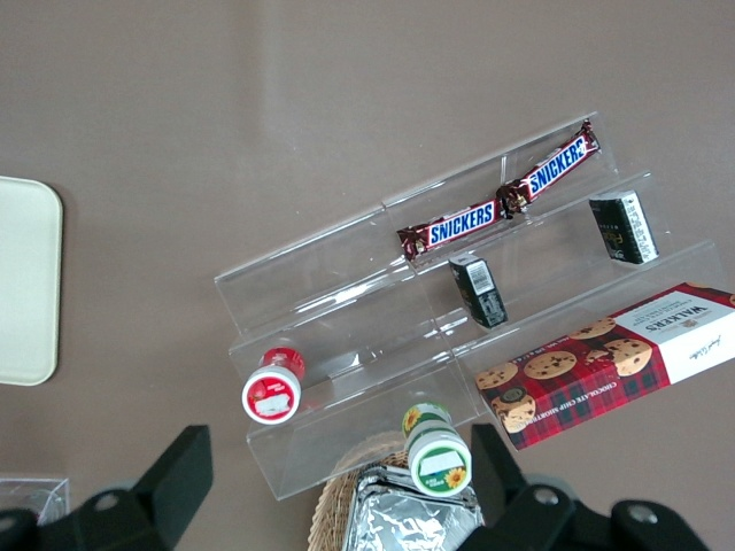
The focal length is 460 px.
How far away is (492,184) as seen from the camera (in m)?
0.572

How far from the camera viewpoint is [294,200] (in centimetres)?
56.2

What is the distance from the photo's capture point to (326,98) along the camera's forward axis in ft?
1.802

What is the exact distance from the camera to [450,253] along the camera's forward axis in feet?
1.828

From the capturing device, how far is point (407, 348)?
58.8 centimetres

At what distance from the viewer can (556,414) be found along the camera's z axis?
14.32 inches

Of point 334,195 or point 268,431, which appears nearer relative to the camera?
point 268,431

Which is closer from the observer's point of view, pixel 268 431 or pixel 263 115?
pixel 268 431

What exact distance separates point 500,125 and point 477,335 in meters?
0.264

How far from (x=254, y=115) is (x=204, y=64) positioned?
0.078m

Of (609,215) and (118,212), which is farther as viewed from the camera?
(118,212)

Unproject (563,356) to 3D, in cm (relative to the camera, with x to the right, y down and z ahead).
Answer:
(16.5, 7.4, 39.9)

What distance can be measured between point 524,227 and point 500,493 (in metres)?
0.503

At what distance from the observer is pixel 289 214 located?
56.3 cm

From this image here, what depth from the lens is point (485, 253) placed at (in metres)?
0.587

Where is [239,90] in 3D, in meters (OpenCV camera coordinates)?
(-0.160, -0.216, 0.543)

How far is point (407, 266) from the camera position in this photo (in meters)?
0.551

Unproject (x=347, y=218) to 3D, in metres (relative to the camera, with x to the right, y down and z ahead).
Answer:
(-0.034, -0.066, 0.568)

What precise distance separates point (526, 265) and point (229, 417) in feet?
1.422

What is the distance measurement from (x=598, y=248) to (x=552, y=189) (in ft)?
0.331

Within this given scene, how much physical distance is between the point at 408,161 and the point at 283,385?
31.6 cm
